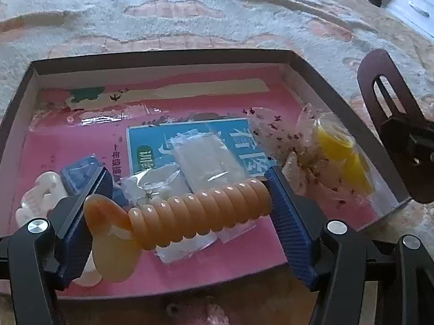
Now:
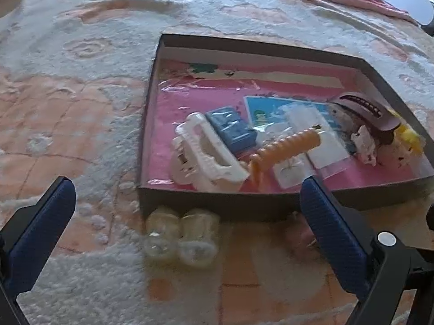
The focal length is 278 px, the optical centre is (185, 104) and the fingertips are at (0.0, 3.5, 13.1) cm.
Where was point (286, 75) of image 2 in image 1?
[191, 87]
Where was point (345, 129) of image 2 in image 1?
[268, 154]
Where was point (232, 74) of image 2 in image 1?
[118, 97]
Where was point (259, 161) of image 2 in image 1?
[120, 237]
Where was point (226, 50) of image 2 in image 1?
[114, 67]
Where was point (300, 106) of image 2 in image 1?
[199, 134]
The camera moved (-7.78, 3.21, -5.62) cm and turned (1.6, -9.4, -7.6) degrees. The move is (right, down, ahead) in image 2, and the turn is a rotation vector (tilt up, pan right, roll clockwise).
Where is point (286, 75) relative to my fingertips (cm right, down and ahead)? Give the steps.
In image 1: (191, 87)
Lens distortion: too large to triangulate
Depth by eye ≈ 34.9 cm
Right of the camera ≈ 13.3 cm
Down from the camera ≈ -3.8 cm
From the fingertips = (right, down, depth) − fingertips = (13.3, -3.8, 34.9) − (0.0, 3.5, 13.1) = (13.3, -7.3, 21.8) cm
Is that point where the fingertips would close? no
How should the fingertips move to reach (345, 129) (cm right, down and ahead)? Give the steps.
In image 1: (268, 154)
Lens distortion: large, but it mostly cancels out here
With the camera's turn undone = (268, 154) rotated by (-1.6, 9.4, 7.6) degrees = (313, 180)
Shift in y = 180 − 129 = 51 px
Pixels from centre = 180 − 104 = 76 px
Depth = (focal length × move down − pixels from centre × move ahead) ÷ shift = (278 × 3.21 − 76 × (-5.62)) ÷ 51 = (892.38 − (-427.12)) ÷ 51 = 1319.5 ÷ 51 = 25.9 cm
Right of the camera ≈ 17.0 cm
Down from the camera ≈ 2.7 cm
From the fingertips = (right, down, depth) − fingertips = (17.0, 2.7, 25.9) − (0.0, 3.5, 13.1) = (17.0, -0.8, 12.8) cm
Is that point where the fingertips would close? no
